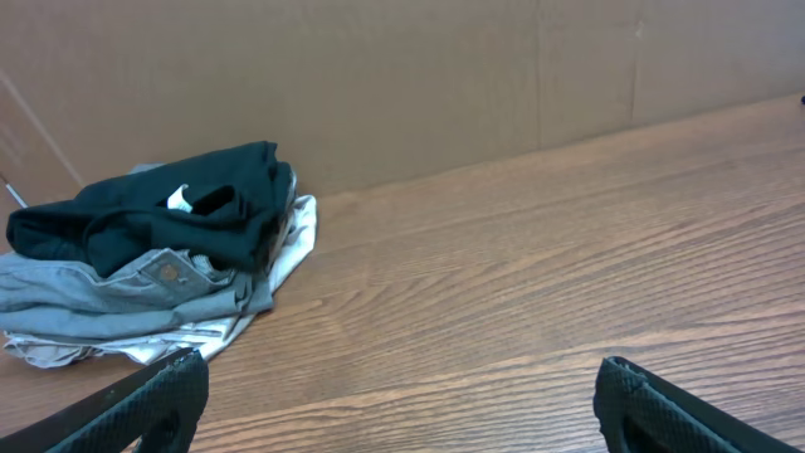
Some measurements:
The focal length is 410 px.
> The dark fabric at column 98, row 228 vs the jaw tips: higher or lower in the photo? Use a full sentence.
In the photo, the dark fabric at column 98, row 228 appears higher than the jaw tips.
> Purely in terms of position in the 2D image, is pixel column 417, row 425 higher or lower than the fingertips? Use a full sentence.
In the 2D image, pixel column 417, row 425 appears lower than the fingertips.
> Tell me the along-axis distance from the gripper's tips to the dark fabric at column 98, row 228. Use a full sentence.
The along-axis distance from the fingertips to the dark fabric at column 98, row 228 works out to 0.280 m.
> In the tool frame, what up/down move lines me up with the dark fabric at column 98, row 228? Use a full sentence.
The up/down offset of the dark fabric at column 98, row 228 from the tool axis, in the gripper frame, is 0.100 m down.
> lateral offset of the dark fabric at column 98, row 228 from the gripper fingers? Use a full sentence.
I need to move sideways to line up with the dark fabric at column 98, row 228, and the move is 0.296 m to the left.
